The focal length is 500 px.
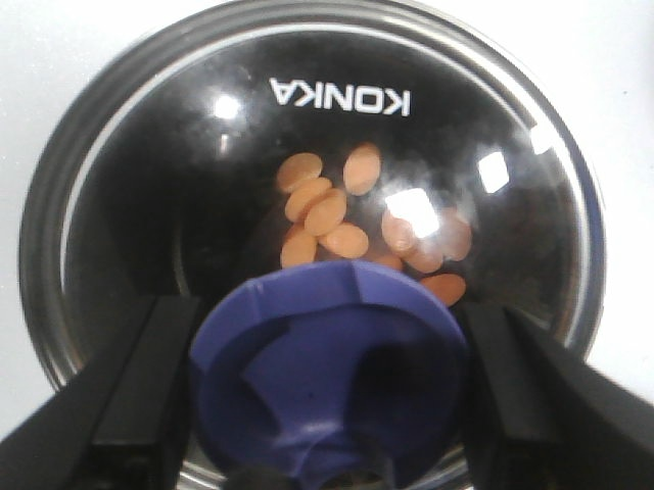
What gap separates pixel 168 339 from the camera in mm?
95

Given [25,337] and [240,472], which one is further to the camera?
[25,337]

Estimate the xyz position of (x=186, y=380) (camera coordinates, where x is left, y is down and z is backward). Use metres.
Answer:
(0.026, 0.029, -0.093)

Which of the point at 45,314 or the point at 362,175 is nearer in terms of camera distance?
the point at 45,314

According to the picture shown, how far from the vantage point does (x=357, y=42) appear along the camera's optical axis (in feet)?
0.625

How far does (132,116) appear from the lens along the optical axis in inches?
6.43

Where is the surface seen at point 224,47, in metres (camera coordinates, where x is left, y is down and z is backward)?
(0.034, -0.057, -0.165)

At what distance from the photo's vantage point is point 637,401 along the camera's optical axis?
0.076 meters

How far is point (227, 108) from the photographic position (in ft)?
0.634

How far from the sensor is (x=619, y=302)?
255mm

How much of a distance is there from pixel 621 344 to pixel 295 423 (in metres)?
0.222

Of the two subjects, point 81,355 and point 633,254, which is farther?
point 633,254

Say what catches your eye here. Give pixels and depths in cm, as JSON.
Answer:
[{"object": "ham", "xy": [327, 214], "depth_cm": 24.3}]

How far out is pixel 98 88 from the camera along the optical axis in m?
0.152

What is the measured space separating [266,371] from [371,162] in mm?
159

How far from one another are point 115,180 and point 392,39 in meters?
0.108

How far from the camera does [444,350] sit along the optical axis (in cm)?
9.6
